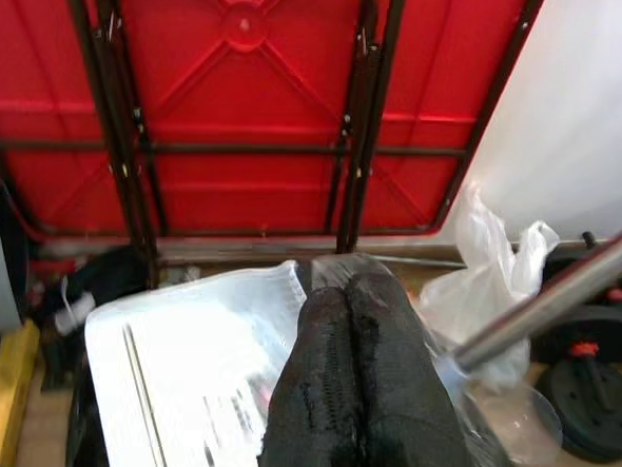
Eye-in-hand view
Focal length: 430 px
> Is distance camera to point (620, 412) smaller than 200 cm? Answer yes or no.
Yes.
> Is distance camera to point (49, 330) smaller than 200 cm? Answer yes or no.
Yes.
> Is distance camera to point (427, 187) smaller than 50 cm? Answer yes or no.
No.
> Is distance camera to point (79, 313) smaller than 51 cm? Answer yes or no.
No.
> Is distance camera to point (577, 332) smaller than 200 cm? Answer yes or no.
Yes.
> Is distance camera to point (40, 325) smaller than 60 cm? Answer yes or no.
No.
